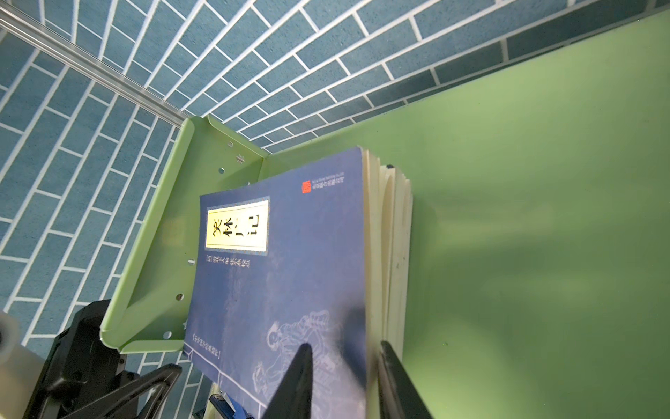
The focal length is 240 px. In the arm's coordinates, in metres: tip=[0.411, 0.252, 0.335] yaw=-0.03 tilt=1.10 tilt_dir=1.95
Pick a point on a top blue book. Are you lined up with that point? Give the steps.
Top blue book: pixel (280, 287)
Spot straight below the gripper: (342, 355)
Error right in the image ≈ -0.044 m
Error up in the image ≈ 0.032 m
Image right, in the arm's axes = (cos(yaw), sin(yaw)) = (cos(-0.03), sin(-0.03)) = (1.000, -0.030)
Image up, in the arm's axes = (-sin(yaw), cos(yaw)) = (0.030, 1.000)
Move = error right × image right + error up × image up = -0.044 × (1.000, -0.030) + 0.032 × (0.030, 1.000) = (-0.043, 0.033) m
Target = tip + move = (0.411, 0.252) + (-0.043, 0.033) = (0.368, 0.285) m
Length of the move = √((-0.043)² + 0.033²) = 0.054 m
Lined up (within 0.02 m)? 0.054 ≥ 0.02, so no
